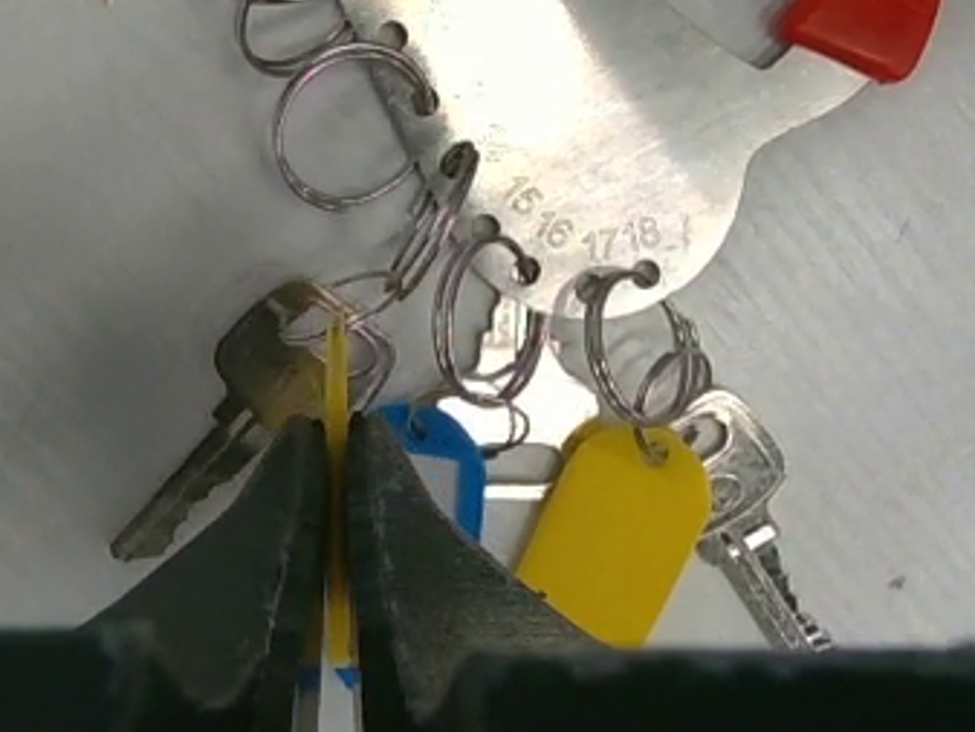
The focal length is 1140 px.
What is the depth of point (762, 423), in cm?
17.1
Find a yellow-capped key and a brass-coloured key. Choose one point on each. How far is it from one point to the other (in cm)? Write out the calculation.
Yellow-capped key: at (623, 519), depth: about 16.8 cm
Brass-coloured key: at (270, 360), depth: about 16.7 cm
Offset across the image: about 5.7 cm
Depth offset = 16.8 - 16.7 = 0.1 cm
Distance = sqrt(offset across the image^2 + depth offset^2) = sqrt(5.7^2 + 0.1^2) = 5.7 cm
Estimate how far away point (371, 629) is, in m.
0.080
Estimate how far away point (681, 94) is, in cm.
16.4
